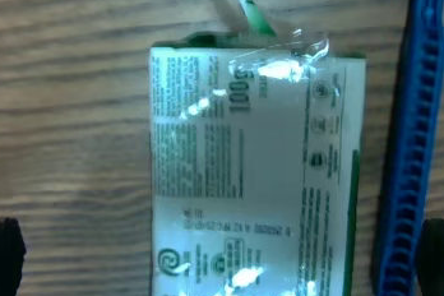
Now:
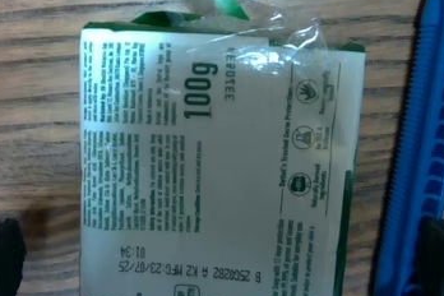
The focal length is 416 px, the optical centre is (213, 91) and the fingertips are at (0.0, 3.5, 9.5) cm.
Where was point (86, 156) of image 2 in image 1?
[155, 142]
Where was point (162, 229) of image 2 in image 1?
[215, 196]
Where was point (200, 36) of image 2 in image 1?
[240, 50]
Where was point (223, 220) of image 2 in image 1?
[261, 189]
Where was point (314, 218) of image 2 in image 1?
[329, 186]
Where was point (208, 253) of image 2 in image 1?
[250, 213]
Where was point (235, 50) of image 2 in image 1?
[266, 60]
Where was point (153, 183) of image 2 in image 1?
[207, 161]
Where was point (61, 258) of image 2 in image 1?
[131, 227]
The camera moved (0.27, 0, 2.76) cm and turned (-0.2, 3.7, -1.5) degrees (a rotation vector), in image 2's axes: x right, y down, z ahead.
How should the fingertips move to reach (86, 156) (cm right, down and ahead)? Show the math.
In image 1: (155, 142)
Lens distortion: small
With the camera's turn undone = (155, 142) rotated by (0.2, -3.7, 1.5) degrees = (126, 139)
Parallax in x = 126 - 86 = 40 px
Pixels from centre = 126 - 213 = -87 px
Depth = (focal length * move right - pixels from centre * move ahead) / parallax = (416 * 0.27 - (-87) * 2.76) / 40 = (112.32 - (-240.12)) / 40 = 352.44 / 40 = 8.8 cm
Right of the camera = (x - centre x) * depth / focal length = (86 - 213) * 8.8 / 416 = -2.7 cm
Down from the camera = (y - centre y) * depth / focal length = (156 - 91) * 8.8 / 416 = 1.4 cm
Offset = (right, down, depth) - fingertips = (-2.7, 1.4, 8.8) - (0.0, 3.5, 9.5) = (-2.7, -2.1, -0.7) cm
Between the fingers? no
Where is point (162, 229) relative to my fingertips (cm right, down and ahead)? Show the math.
In image 1: (215, 196)
Lens distortion: small
With the camera's turn undone = (215, 196) rotated by (0.2, -3.7, 1.5) degrees = (185, 194)
Parallax in y = 194 - 229 = -35 px
Pixels from centre = 194 - 91 = 103 px
Depth = (focal length * move down - pixels from centre * move ahead) / parallax = (416 * 0 - 103 * 2.76) / (-35) = (0 - 284.28) / (-35) = -284.28 / (-35) = 8.1 cm
Right of the camera = (x - centre x) * depth / focal length = (162 - 213) * 8.1 / 416 = -1.0 cm
Down from the camera = (y - centre y) * depth / focal length = (229 - 91) * 8.1 / 416 = 2.7 cm
Offset = (right, down, depth) - fingertips = (-1.0, 2.7, 8.1) - (0.0, 3.5, 9.5) = (-1.0, -0.8, -1.4) cm
Between the fingers? maybe
